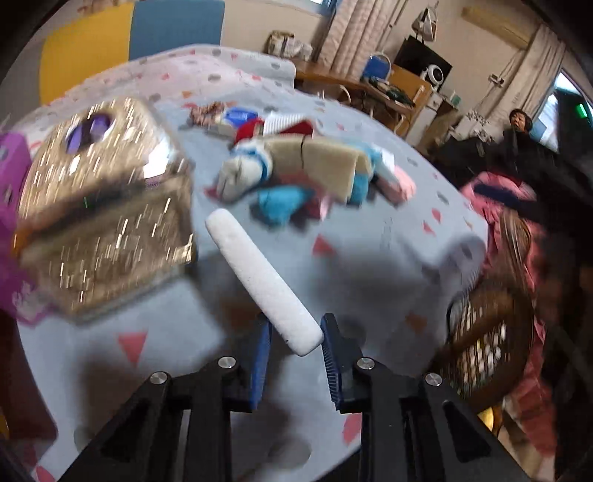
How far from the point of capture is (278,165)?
221 millimetres

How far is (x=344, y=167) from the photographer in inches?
6.94

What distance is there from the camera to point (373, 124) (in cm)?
52.2

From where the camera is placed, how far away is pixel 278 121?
26.9cm

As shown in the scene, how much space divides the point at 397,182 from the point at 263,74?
66.9 centimetres

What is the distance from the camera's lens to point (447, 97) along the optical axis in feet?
5.329

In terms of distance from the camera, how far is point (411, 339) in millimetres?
185

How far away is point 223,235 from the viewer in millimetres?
128

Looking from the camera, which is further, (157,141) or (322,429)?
(322,429)

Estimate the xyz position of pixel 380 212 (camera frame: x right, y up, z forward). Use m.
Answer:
(0.114, 0.062, 0.283)

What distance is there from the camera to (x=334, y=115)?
0.470m

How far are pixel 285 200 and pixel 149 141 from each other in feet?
0.437

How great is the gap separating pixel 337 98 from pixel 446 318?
1.188 meters

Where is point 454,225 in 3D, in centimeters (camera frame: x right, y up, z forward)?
(29.2, 6.0, 33.7)

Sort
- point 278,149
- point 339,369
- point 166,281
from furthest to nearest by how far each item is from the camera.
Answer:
point 278,149 > point 166,281 > point 339,369

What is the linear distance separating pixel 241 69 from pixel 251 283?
2.623 ft

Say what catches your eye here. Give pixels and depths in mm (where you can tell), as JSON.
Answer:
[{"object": "white roll", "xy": [259, 274], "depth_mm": 120}, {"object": "gold embossed tissue box", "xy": [100, 207]}]

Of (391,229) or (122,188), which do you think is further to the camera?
(391,229)
